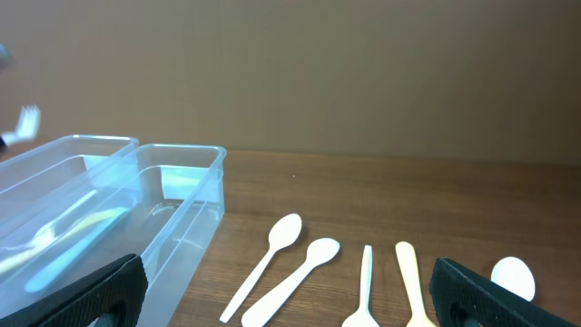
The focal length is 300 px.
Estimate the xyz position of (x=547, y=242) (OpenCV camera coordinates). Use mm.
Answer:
(338, 105, 379)

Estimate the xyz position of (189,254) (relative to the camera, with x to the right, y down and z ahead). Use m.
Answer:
(-0.106, 0.098, 0.315)

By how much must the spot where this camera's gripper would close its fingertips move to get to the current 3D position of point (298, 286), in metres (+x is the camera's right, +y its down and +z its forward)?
(0.011, 0.099, 0.222)

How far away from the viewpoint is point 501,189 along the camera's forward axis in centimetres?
50.1

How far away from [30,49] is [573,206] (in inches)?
40.96

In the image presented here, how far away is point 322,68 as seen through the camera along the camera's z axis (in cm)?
55.7

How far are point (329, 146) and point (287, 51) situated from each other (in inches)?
8.35

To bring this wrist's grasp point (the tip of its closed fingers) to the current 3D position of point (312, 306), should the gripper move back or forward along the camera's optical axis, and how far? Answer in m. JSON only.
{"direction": "forward", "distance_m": 0.200}

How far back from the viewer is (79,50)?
1.965 feet

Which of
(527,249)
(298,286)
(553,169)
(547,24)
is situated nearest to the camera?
(298,286)

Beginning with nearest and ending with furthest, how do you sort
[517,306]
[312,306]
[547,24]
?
[517,306] → [312,306] → [547,24]

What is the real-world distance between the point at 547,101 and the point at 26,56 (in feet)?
3.409

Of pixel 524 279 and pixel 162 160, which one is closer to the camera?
pixel 524 279

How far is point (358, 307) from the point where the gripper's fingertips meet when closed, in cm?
23.9

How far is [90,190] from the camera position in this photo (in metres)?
0.418

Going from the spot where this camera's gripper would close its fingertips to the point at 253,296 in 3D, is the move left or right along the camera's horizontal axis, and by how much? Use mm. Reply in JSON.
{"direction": "left", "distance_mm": 35}

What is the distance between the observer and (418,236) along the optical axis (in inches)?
15.42

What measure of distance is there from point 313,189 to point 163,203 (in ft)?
0.786

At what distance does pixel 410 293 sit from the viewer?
1.007 ft

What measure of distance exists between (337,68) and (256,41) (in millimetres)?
161

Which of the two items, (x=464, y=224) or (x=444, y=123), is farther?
(x=444, y=123)

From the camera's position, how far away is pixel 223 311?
0.290 m

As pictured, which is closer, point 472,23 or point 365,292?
point 365,292

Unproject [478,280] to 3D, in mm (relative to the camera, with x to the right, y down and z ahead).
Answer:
(49, 30, 75)

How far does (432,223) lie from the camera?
418 mm

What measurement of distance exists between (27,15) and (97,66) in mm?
151

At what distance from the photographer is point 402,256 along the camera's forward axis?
1.165ft
